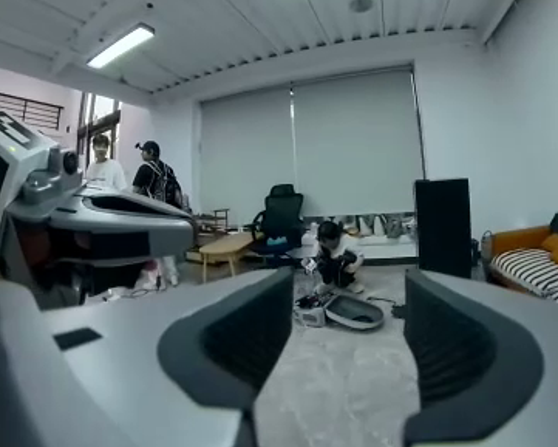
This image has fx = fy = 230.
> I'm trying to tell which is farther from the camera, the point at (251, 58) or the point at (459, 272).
point at (251, 58)
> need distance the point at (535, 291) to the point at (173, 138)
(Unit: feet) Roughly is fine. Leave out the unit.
17
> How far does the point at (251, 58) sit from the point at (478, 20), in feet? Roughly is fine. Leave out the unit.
11
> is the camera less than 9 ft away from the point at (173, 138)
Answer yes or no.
no
